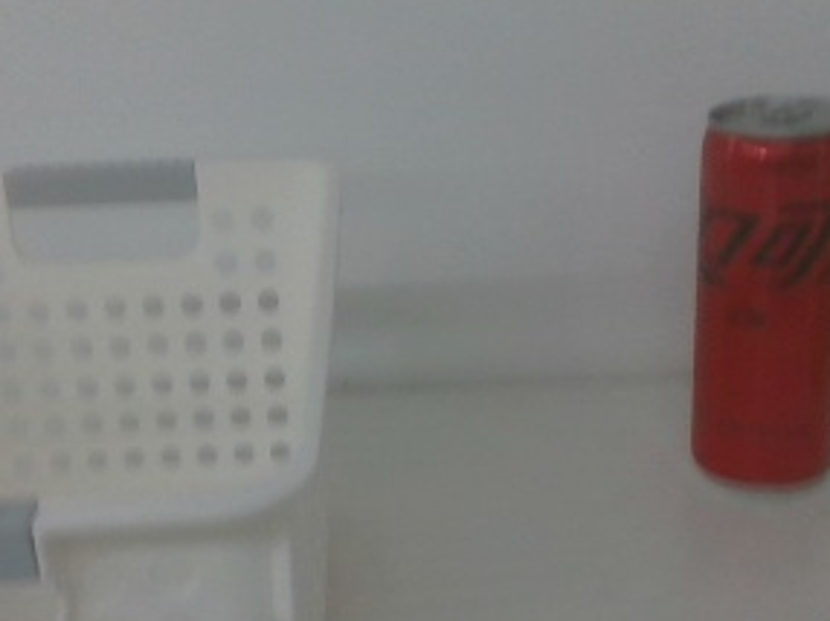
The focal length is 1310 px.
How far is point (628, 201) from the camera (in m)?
0.603
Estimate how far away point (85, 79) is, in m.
0.576
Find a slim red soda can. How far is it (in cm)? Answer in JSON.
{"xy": [782, 152], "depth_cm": 45.7}
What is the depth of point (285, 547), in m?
0.253
